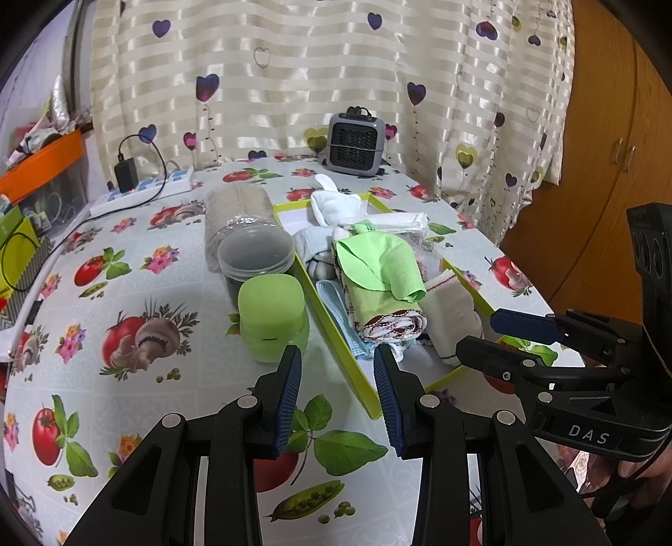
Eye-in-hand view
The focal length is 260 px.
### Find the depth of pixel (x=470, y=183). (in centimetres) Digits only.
68.8

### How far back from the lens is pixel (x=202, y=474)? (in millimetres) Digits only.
128

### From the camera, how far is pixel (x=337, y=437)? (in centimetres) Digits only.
16.5

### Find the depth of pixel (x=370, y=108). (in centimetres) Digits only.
54.7

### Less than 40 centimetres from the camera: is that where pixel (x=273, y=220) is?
Yes

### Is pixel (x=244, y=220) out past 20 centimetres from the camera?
Yes

